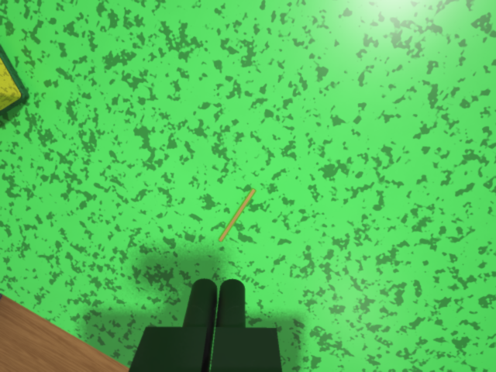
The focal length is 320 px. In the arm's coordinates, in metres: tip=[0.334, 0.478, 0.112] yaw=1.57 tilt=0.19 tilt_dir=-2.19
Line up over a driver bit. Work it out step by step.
Driver bit: at (237, 215)
Where the gripper would land: (242, 237)
Gap right in the picture ≈ -0.004 m
Gap up in the picture ≈ 0.017 m
Picture right, in the arm's axes = (cos(yaw), sin(yaw)) = (cos(1.57), sin(1.57)) = (0.001, 1.000)
Picture up, in the arm's axes = (-sin(yaw), cos(yaw)) = (-1.000, 0.001)
Move = gap right × picture right + gap up × picture up = -0.004 × (0.001, 1.000) + 0.017 × (-1.000, 0.001) = (-0.017, -0.004) m
New position = tip + move = (0.334, 0.478) + (-0.017, -0.004) = (0.317, 0.474) m
Distance to move = √((-0.017)² + (-0.004)²) = 0.017 m
Lined up already (within 0.02 m)? 0.017 < 0.02, so yes
